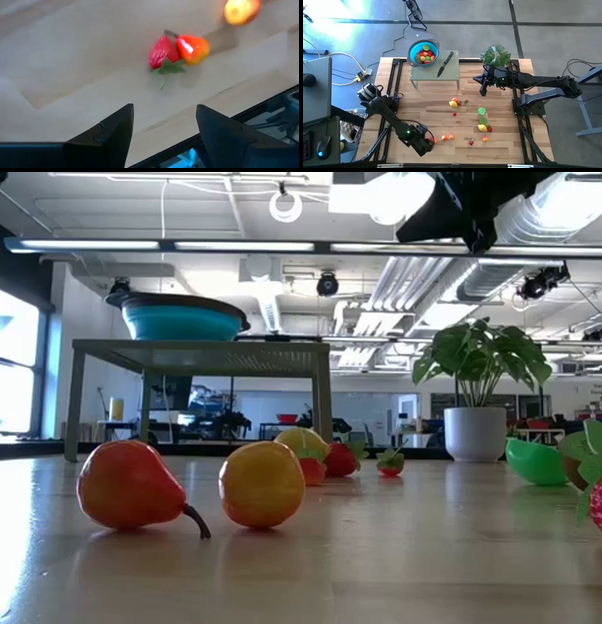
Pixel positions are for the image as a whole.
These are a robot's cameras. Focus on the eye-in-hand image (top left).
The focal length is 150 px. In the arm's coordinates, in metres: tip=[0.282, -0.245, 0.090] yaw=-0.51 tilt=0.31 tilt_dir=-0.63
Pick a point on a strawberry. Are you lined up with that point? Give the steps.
Strawberry: at (162, 52)
Going straight down, the gripper lands at: (140, 78)
Offset right in the image ≈ 0.015 m
Offset up in the image ≈ 0.034 m
Image right, in the arm's axes = (cos(yaw), sin(yaw)) = (cos(-0.51), sin(-0.51)) = (0.873, -0.488)
Image up, in the arm's axes = (-sin(yaw), cos(yaw)) = (0.488, 0.873)
Move = offset right × image right + offset up × image up = 0.015 × (0.873, -0.488) + 0.034 × (0.488, 0.873) = (0.030, 0.022) m
New position = tip + move = (0.282, -0.245) + (0.030, 0.022) = (0.312, -0.223) m
Distance to move = √(0.030² + 0.022²) = 0.037 m
Lined up (within 0.02 m)? 0.037 ≥ 0.02, so no
